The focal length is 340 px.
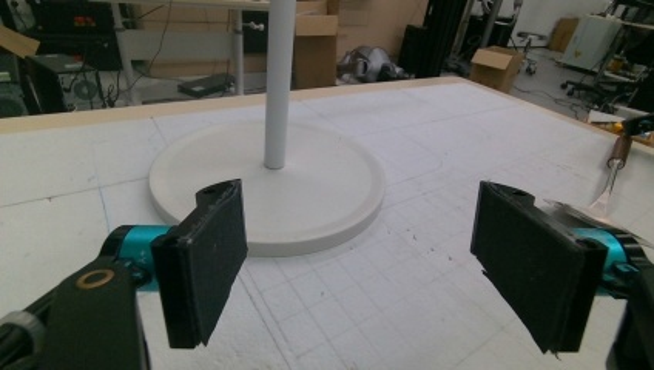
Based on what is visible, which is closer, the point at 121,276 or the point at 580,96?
the point at 121,276

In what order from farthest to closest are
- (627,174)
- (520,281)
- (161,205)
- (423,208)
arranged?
(627,174)
(423,208)
(161,205)
(520,281)

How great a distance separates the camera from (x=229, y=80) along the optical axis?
2.286 m

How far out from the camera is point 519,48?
3.656 meters

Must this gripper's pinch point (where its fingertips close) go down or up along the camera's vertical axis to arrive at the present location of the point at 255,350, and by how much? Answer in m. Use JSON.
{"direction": "down", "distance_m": 0.082}

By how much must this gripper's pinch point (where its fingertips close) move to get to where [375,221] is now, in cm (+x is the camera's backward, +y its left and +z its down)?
(-16.8, -3.1, 2.3)

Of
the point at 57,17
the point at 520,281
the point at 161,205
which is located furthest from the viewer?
the point at 57,17

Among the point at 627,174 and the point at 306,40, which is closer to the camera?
the point at 627,174

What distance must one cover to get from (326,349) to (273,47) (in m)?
0.212

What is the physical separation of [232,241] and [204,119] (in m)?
0.356

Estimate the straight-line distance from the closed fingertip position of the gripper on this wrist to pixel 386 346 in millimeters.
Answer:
116

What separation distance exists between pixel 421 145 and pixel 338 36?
2.775m

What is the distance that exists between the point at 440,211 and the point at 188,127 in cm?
29.1

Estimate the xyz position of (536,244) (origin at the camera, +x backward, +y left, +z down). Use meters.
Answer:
(-0.078, -0.049, 0.014)

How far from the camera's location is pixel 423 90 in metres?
0.610

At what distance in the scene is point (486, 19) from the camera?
3326 millimetres

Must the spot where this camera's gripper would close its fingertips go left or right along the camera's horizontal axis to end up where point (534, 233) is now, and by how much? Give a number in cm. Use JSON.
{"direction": "right", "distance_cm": 4.0}

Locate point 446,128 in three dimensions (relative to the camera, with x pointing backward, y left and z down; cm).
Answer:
(-47.1, -16.8, -7.9)

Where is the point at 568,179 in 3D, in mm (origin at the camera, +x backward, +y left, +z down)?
(-383, -278, -6)

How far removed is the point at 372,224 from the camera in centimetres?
27.8

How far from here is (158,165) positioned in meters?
0.297

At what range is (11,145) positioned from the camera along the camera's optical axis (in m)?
0.317

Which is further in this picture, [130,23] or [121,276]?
[130,23]

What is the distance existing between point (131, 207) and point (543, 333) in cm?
27.7

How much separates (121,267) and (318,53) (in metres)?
2.389

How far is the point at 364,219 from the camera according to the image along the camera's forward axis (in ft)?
0.872

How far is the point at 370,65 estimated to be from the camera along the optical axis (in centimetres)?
255.0
